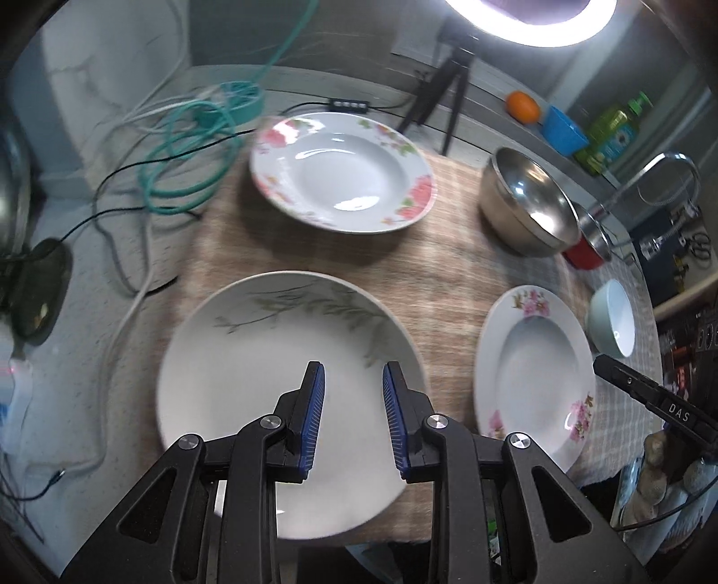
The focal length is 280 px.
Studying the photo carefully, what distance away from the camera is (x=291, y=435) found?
0.075 m

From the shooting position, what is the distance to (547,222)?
28.2cm

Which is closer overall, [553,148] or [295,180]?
[295,180]

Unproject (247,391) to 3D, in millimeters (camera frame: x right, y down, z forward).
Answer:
(-74, 65, 175)

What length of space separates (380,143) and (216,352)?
268mm

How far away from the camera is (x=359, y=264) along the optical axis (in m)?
0.233

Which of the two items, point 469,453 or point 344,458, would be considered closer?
point 469,453

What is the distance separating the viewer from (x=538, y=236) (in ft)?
0.722

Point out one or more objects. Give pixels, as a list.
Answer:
- green bottle [615,130]

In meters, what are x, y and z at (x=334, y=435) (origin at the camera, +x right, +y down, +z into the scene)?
(-0.014, 0.098, 0.180)

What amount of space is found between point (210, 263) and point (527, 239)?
29.6 cm

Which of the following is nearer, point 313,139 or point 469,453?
point 469,453

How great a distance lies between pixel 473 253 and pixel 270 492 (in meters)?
0.277

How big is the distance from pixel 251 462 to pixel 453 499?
52 millimetres

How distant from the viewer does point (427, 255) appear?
252 mm

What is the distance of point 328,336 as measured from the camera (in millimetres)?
204

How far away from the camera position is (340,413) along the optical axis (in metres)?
0.188

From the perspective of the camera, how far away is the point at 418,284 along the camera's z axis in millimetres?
241
